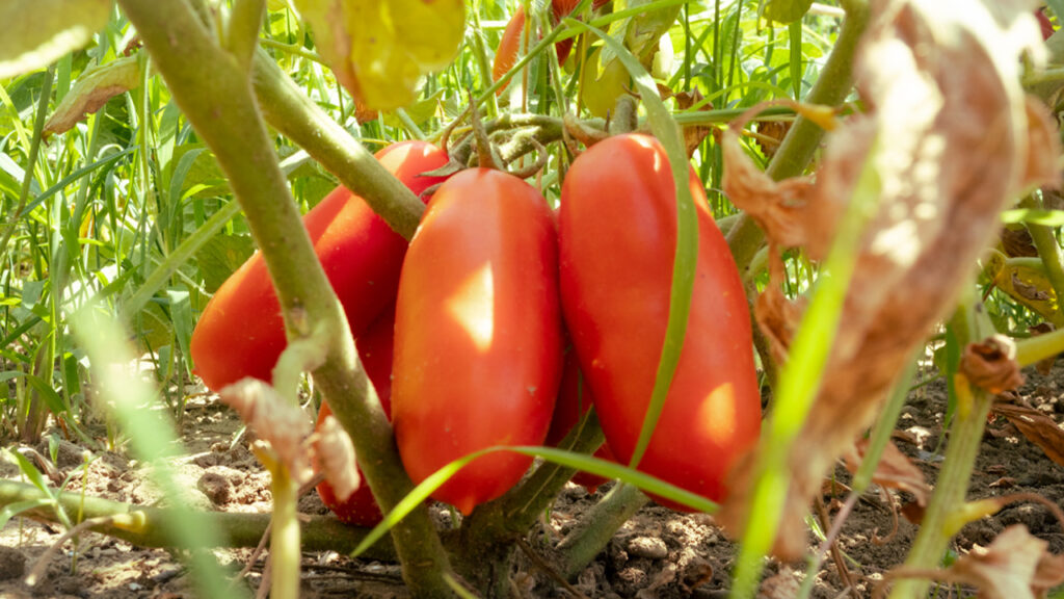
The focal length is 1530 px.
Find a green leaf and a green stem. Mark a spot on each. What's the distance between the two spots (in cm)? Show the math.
Green leaf: pixel (546, 456), depth ≈ 34.2 cm
Green stem: pixel (952, 463), depth ≈ 34.3 cm
Offset across the image ≈ 9.1 cm
Depth offset = 34.3 - 34.2 = 0.1 cm
Distance = √(offset across the image² + depth offset²) = √(9.1² + 0.1²) = 9.1 cm
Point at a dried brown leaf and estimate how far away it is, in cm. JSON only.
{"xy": [272, 422], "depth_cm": 30.7}
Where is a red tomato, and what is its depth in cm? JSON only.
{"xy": [638, 316], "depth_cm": 41.6}
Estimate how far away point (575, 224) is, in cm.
44.6
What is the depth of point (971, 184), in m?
0.259
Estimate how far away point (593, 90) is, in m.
0.612
